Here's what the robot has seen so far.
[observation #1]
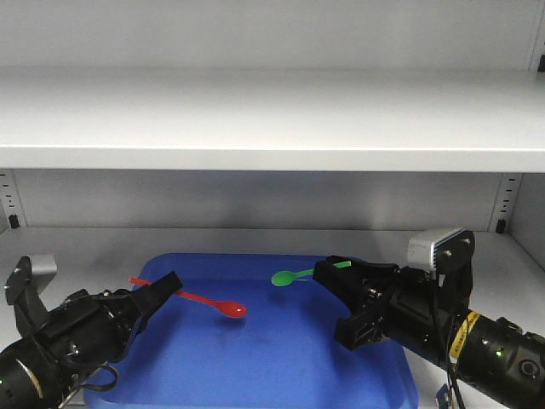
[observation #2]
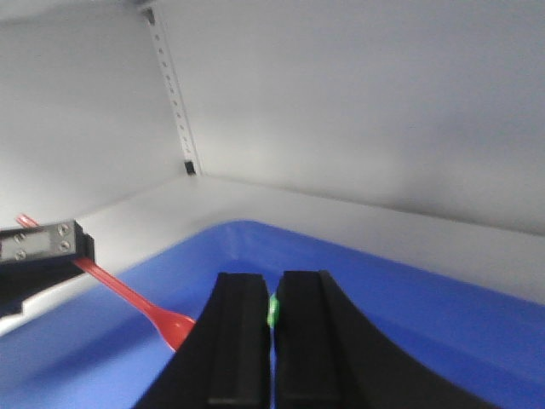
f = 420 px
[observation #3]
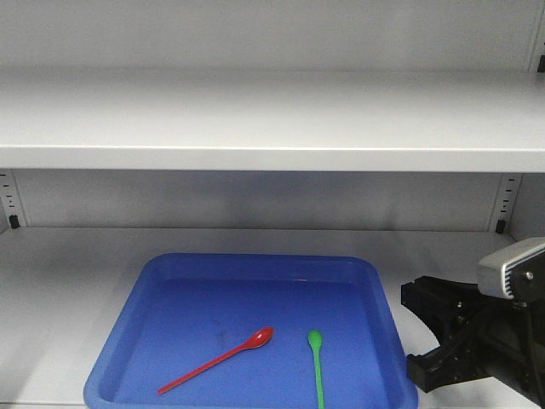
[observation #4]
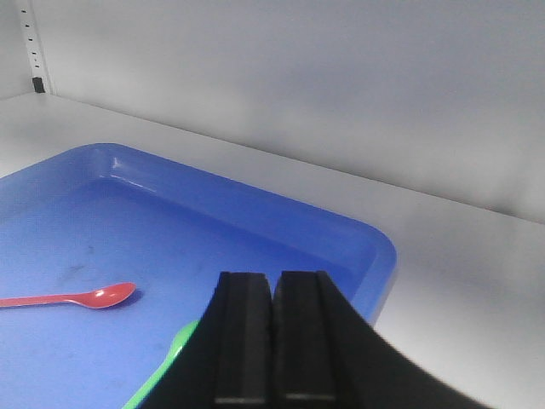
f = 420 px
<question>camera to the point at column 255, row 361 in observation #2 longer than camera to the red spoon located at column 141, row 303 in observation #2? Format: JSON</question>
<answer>{"value": false}</answer>
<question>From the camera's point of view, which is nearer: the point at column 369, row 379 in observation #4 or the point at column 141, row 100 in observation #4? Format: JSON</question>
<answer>{"value": "point at column 369, row 379 in observation #4"}</answer>
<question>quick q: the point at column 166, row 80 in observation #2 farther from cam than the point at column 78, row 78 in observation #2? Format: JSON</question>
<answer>{"value": true}</answer>
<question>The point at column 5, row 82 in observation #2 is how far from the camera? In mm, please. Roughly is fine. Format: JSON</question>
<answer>{"value_mm": 509}</answer>
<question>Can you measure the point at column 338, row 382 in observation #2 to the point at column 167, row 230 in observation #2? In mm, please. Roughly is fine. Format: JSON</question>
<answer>{"value_mm": 436}</answer>
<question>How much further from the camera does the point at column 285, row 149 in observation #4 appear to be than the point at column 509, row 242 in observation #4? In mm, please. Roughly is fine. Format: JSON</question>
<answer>{"value_mm": 136}</answer>
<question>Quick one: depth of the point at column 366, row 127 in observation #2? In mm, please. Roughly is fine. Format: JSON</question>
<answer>{"value_mm": 430}</answer>
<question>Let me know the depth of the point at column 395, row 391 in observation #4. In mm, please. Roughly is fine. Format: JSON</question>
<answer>{"value_mm": 68}</answer>
